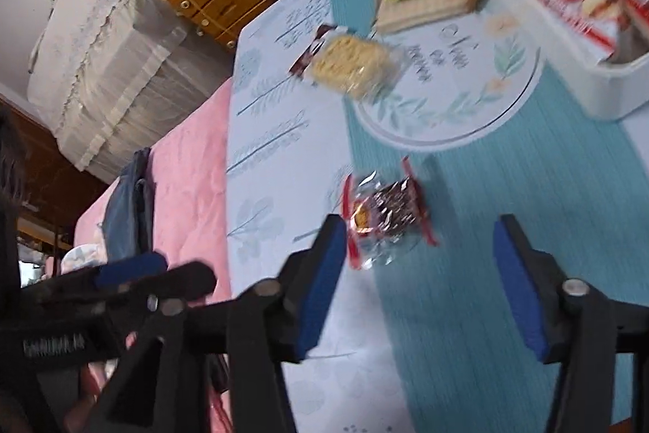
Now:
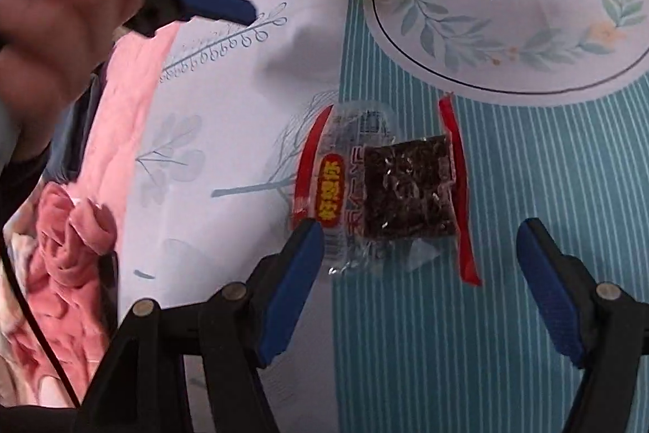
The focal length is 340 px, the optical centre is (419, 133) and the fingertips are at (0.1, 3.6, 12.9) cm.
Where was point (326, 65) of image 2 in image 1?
[340, 148]
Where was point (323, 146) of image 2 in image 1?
[352, 196]
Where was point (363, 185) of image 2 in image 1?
[376, 211]
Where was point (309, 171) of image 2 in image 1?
[349, 211]
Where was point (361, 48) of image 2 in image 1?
[358, 135]
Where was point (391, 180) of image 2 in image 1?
[388, 206]
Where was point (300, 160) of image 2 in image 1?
[342, 206]
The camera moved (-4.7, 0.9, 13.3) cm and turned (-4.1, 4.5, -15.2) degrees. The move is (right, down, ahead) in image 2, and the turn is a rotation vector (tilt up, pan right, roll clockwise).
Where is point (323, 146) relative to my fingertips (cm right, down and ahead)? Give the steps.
In image 1: (352, 196)
Lens distortion: small
With the camera's turn undone = (352, 196) rotated by (4.1, -4.5, 15.2) degrees = (314, 149)
Shift in x = 314 - 323 = -9 px, too small to triangulate
Estimated depth ≈ 16.3 cm
Right of the camera ≈ -4.8 cm
Down from the camera ≈ 0.6 cm
Offset = (right, down, depth) - fingertips = (-4.8, 0.6, 16.3) - (0.1, 3.6, 12.9) = (-4.9, -3.0, 3.4) cm
Is that point where the fingertips would close? no
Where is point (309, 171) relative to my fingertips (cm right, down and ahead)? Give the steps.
In image 1: (349, 211)
Lens distortion: small
With the camera's turn undone = (349, 211) rotated by (4.1, -4.5, 15.2) degrees = (307, 163)
Shift in y = 163 - 171 = -8 px, too small to triangulate
Estimated depth ≈ 15.9 cm
Right of the camera ≈ -5.4 cm
Down from the camera ≈ 1.9 cm
Offset = (right, down, depth) - fingertips = (-5.4, 1.9, 15.9) - (0.1, 3.6, 12.9) = (-5.5, -1.7, 3.0) cm
Is that point where the fingertips would close? no
